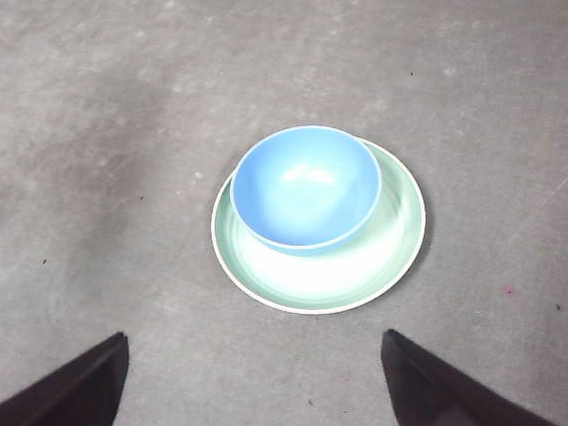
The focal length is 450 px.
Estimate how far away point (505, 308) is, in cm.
38.2
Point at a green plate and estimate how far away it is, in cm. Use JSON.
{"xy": [341, 279], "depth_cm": 41.8}
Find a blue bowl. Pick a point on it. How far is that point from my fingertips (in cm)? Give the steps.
Where the fingertips would meet: pixel (258, 345), depth ≈ 12.3 cm
Blue bowl: pixel (305, 185), depth ≈ 47.9 cm
Forward = object depth - fingertip depth = 47.9 - 12.3 = 35.6 cm
Right of the fingertips ≈ 5.3 cm
Down from the fingertips ≈ -8.4 cm
Distance = sqrt(forward^2 + right^2 + down^2) = sqrt(35.6^2 + 5.3^2 + (-8.4)^2) = 37.0 cm
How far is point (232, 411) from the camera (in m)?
0.380
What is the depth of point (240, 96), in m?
0.558
